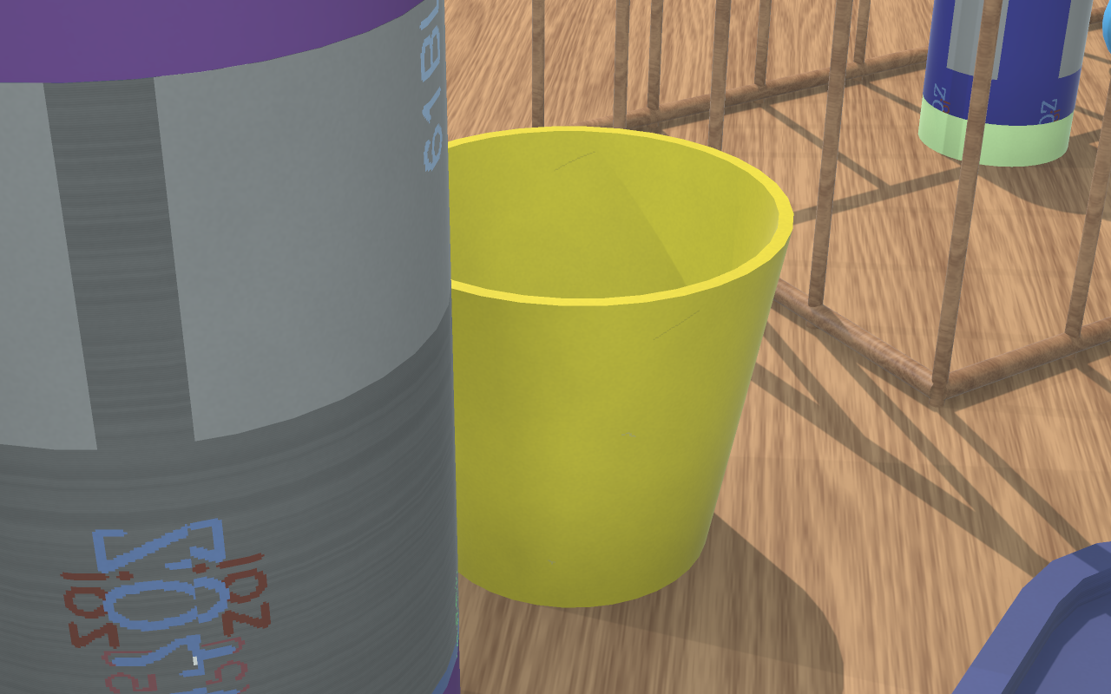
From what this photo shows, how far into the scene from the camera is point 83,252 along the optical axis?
19.5 centimetres

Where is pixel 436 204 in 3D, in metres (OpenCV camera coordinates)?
(-0.017, -0.020, 0.230)

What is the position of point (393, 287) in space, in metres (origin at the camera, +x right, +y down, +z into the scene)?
(-0.022, -0.008, 0.222)

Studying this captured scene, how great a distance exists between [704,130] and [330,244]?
15.72 inches

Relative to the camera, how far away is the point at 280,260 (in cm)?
20.5

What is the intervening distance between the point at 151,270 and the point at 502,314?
11.5cm

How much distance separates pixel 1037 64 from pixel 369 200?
1.287 ft

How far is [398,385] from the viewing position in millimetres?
230

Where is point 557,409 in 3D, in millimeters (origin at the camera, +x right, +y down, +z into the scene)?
(0, 12, 318)

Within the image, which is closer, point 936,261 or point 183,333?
point 183,333

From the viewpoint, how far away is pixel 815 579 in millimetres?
362

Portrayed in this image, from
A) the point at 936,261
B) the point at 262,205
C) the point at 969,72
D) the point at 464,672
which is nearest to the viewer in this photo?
the point at 262,205

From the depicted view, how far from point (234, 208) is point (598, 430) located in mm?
136

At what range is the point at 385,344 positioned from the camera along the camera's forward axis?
0.734 ft

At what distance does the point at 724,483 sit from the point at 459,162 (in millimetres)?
99

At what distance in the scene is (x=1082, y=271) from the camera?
43.6 centimetres

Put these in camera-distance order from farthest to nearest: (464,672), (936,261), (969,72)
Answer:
(969,72) → (936,261) → (464,672)

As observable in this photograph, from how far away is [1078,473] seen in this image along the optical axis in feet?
1.312

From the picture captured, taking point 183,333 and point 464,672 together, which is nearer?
point 183,333

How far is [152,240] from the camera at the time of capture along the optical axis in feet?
0.644

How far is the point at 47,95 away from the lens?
0.610ft

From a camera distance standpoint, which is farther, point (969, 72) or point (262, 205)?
point (969, 72)

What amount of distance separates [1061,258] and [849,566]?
181 millimetres
